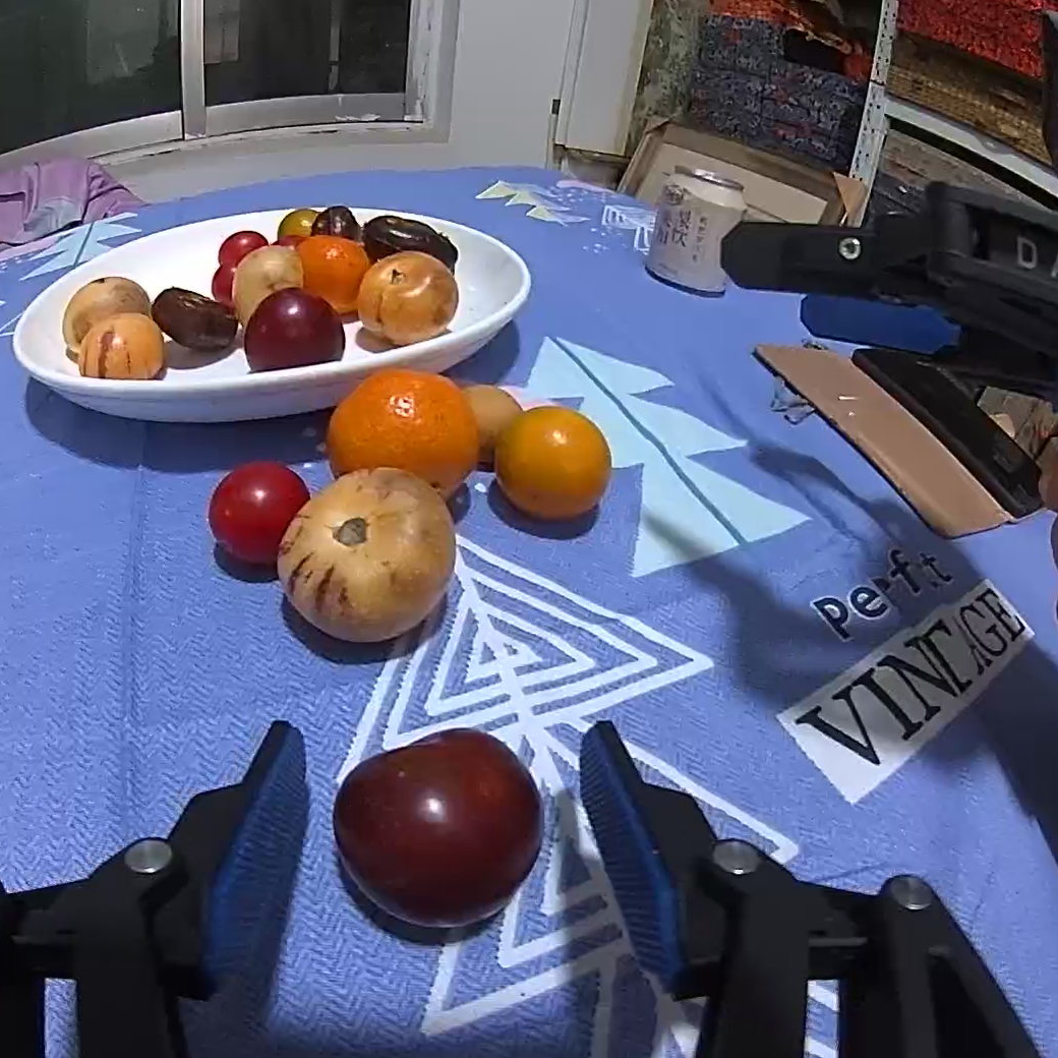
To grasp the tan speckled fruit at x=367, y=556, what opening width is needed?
46 millimetres.
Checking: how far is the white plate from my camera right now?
328 millimetres.
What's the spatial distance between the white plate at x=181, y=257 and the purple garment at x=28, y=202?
825 millimetres.
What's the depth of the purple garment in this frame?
754 millimetres.
